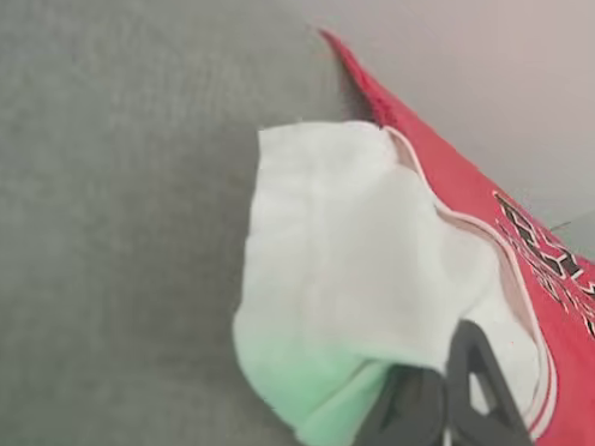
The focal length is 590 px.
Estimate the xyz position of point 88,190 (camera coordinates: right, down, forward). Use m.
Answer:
(-0.059, -0.009, 0.193)

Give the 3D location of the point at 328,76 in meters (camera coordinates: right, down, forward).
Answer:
(0.015, -0.072, 0.297)

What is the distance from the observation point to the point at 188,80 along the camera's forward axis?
23.6 cm

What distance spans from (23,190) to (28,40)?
0.052 m

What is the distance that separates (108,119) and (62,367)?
0.081 m

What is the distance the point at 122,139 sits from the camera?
207mm

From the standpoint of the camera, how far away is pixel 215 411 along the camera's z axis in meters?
0.184

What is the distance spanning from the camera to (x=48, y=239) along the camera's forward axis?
18.0 cm

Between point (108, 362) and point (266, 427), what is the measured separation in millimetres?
51

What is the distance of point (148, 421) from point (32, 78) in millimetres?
107

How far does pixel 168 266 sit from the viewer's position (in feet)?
0.642

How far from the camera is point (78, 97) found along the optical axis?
0.672ft

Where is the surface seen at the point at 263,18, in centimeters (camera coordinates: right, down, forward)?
(-1.5, -9.4, 28.6)

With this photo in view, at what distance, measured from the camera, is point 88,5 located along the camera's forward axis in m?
0.225

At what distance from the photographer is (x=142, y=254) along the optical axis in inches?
7.58

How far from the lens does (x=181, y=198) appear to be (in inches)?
8.28

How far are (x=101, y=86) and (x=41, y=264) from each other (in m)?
0.066
